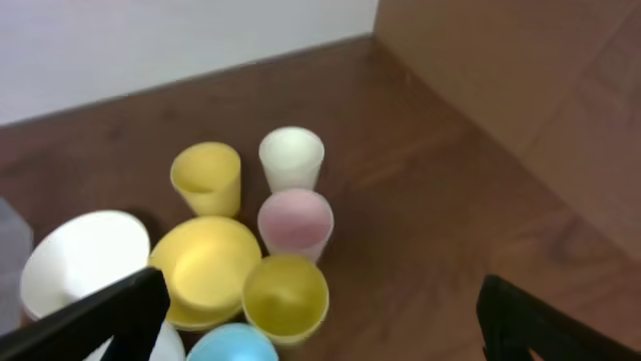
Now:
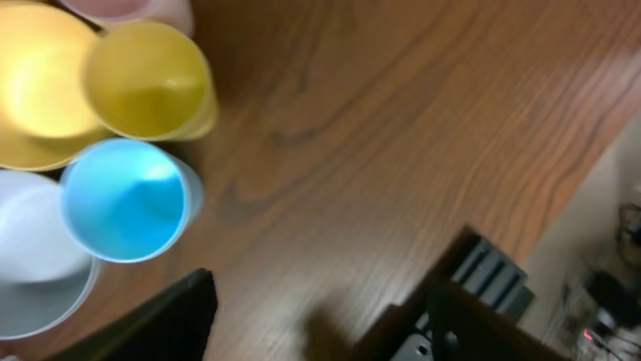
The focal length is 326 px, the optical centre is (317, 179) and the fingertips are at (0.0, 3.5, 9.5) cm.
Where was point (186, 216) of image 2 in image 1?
out of view
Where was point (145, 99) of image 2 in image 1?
[266, 302]
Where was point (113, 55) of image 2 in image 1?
[267, 271]
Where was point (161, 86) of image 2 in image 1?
[275, 295]
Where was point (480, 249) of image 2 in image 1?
out of view
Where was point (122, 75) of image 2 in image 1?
[265, 283]
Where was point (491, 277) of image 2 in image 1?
out of view
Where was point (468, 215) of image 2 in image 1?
out of view
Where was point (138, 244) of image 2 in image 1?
out of view
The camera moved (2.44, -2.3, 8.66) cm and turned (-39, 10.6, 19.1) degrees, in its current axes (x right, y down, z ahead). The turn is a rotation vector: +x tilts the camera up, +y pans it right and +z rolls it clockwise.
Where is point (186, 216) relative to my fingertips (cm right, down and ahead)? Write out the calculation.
Match in image 1: out of view, so can't triangulate
Depth ≈ 20.4 cm
Right of the camera = (x − centre x) × depth ÷ focal length = (186 − 317) × 20.4 ÷ 326 = -8.2 cm
Down from the camera = (y − centre y) × depth ÷ focal length = (216 − 179) × 20.4 ÷ 326 = 2.3 cm
From the fingertips = (right, down, depth) − fingertips = (-8.2, 2.3, 20.4) − (0.0, 3.5, 9.5) = (-8.2, -1.2, 10.9) cm
Would closing now pinch that exact spot? no
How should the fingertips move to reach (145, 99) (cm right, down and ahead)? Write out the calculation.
Match in image 1: (266, 302)
Lens distortion: small
Without the rotation = (266, 302) rotated by (39, -10.6, -19.1) degrees = (209, 96)
Disparity in x = 209 − 145 = 64 px
Pixels from centre = 209 − 317 = -108 px
Depth = (focal length × move right − pixels from centre × move ahead) ÷ disparity = (326 × 2.44 − (-108) × 8.66) ÷ 64 = (795.44 − (-935.28)) ÷ 64 = 1730.72 ÷ 64 = 27.0 cm
Right of the camera ≈ -14.4 cm
Down from the camera ≈ -6.6 cm
From the fingertips = (right, down, depth) − fingertips = (-14.4, -6.6, 27.0) − (0.0, 3.5, 9.5) = (-14.4, -10.1, 17.5) cm
Would closing now pinch that exact spot? no
